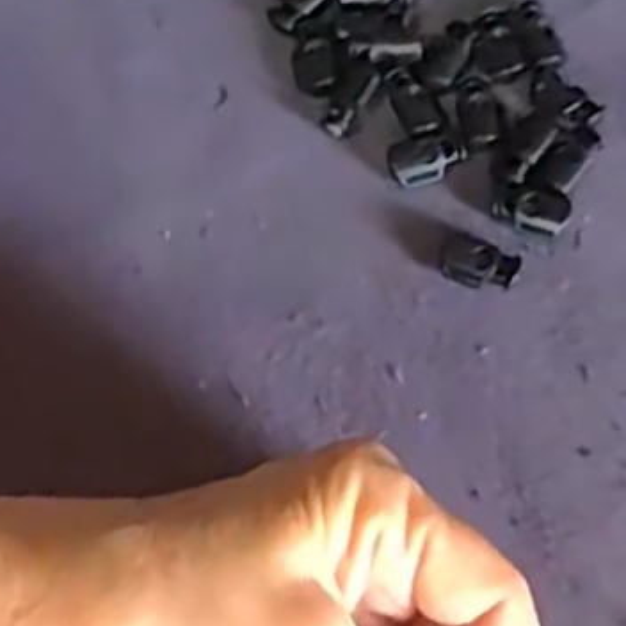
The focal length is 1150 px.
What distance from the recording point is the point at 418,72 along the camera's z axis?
1.051ft

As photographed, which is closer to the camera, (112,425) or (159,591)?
(159,591)

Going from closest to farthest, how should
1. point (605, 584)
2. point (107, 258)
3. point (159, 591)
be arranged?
point (159, 591) < point (605, 584) < point (107, 258)

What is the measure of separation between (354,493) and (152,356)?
9.2 centimetres

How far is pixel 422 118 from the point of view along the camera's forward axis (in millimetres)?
318

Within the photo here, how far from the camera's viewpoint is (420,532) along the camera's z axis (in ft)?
0.763

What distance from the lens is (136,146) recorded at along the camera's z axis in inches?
12.68

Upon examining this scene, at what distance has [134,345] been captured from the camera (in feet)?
0.999

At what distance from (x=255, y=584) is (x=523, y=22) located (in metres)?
0.182

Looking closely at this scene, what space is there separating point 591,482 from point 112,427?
0.124 meters

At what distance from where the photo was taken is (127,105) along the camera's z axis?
0.327 meters

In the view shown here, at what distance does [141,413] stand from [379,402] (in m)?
0.062

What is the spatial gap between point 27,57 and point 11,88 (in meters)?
0.010

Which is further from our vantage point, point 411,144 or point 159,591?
point 411,144

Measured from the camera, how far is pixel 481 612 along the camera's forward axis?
0.233 metres

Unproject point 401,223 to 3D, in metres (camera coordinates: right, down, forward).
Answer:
(0.024, -0.024, 0.313)

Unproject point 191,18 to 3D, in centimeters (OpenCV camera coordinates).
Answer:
(-3.5, -8.4, 33.5)

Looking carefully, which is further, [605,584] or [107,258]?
[107,258]

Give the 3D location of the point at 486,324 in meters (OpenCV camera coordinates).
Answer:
(0.046, 0.003, 0.303)

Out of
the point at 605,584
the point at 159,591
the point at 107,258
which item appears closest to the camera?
the point at 159,591

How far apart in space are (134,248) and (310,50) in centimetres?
7.4

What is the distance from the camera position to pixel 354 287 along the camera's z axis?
1.007ft

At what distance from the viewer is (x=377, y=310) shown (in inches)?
12.03
